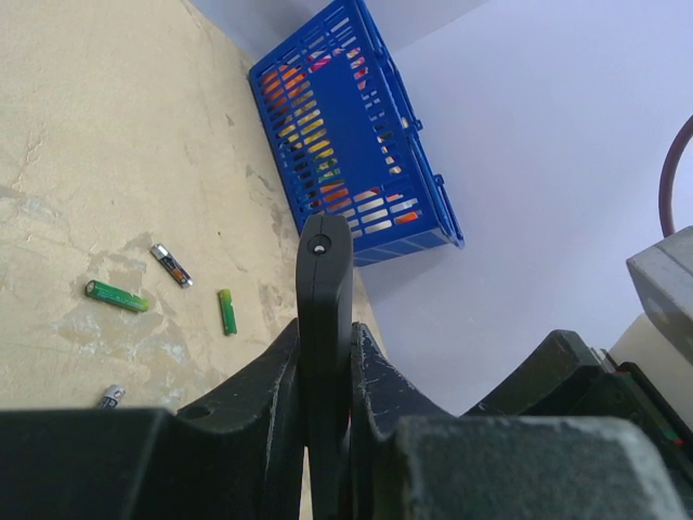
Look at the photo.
Depth check: which is nearer the camera, the remote control at <325, 282> or the spot at <530, 172>? the remote control at <325, 282>
Depth check: which is nearer the camera, the spot at <585, 462> or the spot at <269, 262>? the spot at <585, 462>
Depth check: which is nearer the camera, the spot at <197, 154> or the spot at <595, 346>? the spot at <197, 154>
Calculate the distance from the spot at <269, 262> to the remote control at <325, 282>. Use centimeters. A rough figure will do. 43 cm
Tell me how far it is between the spot at <170, 381> and the spot at <585, 462>. Use centimeters. A rough figure will do. About 32 cm.
Report the point-to-point distance between the spot at <530, 172> and the spot at <595, 346>. Use centimeters. A rough figure will do. ~33 cm
So how far away from us is the spot at <170, 381> in this picture? Use centimeters. A rough figure will do. Around 31 cm.
I'd like the distance from the camera to the spot at <146, 325>. Use centimeters. A rough figure will do. About 30 cm from the camera.
